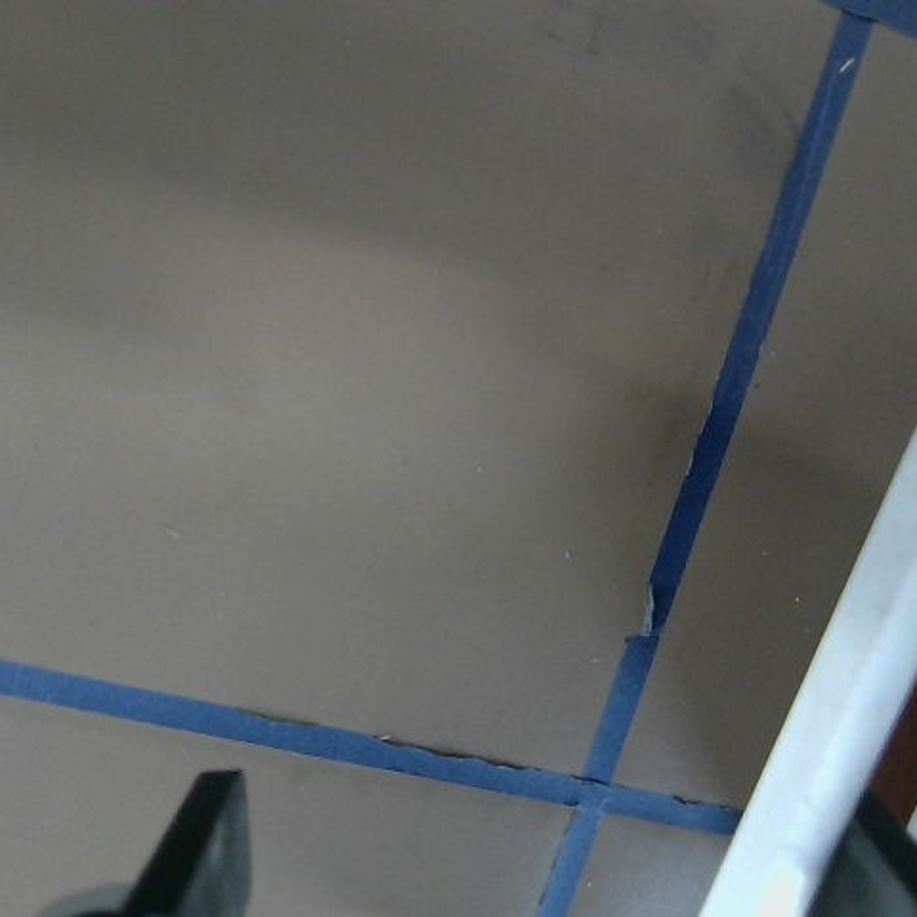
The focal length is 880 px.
**Question:** Does the handle at (862,669) lie left or right of the jaws?
**Answer:** Right.

**Question:** Gripper-frame vertical error to the handle at (862,669)?
**Answer:** 3.4 centimeters up.

**Question:** depth from camera for the handle at (862,669)
**Answer:** 11.9 centimeters.

